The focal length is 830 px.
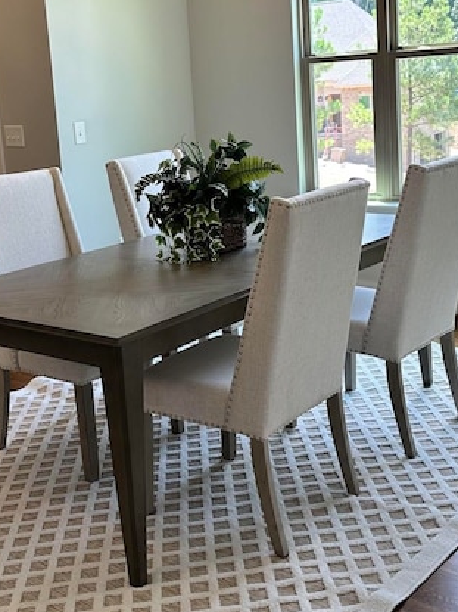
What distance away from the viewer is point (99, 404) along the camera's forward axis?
3746 mm

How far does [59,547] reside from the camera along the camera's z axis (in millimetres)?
2642

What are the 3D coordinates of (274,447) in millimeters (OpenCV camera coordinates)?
(171, 518, 3192)

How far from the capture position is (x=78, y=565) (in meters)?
2.55

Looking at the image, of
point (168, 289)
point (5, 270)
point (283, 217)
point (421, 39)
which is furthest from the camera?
point (421, 39)

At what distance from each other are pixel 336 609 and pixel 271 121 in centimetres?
339

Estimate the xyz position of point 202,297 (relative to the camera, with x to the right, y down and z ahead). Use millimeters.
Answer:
(-77, -29, 2452)

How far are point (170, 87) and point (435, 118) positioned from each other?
172 cm

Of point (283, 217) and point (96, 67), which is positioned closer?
point (283, 217)

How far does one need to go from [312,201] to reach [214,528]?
1110 millimetres

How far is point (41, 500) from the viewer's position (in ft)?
9.62

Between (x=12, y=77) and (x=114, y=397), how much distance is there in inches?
122

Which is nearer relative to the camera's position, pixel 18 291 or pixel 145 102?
pixel 18 291

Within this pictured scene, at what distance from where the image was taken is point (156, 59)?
512 cm

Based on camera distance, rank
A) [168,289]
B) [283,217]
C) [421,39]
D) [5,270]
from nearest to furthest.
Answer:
[283,217]
[168,289]
[5,270]
[421,39]

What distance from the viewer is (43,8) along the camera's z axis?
14.5ft

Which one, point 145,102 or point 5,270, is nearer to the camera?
point 5,270

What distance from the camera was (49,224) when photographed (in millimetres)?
3351

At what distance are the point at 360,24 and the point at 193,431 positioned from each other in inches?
102

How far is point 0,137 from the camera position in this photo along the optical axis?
4914 millimetres

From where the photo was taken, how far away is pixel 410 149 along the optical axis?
15.3 feet

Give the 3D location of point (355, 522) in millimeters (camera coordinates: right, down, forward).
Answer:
(390, 656, 2655)

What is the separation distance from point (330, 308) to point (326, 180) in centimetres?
272
